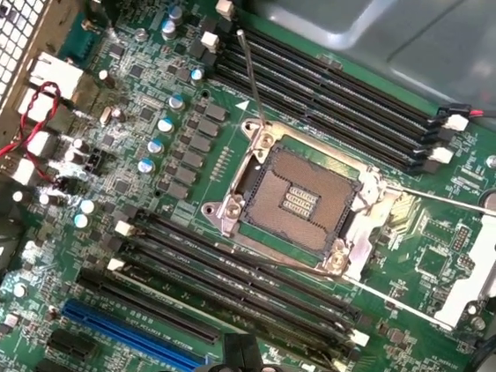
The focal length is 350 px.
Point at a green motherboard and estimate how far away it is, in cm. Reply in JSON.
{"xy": [414, 359], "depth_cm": 21.4}
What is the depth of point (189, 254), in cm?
20.7
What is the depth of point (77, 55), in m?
0.199
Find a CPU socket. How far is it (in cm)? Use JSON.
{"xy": [326, 212], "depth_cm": 21.0}
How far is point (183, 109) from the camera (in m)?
0.209
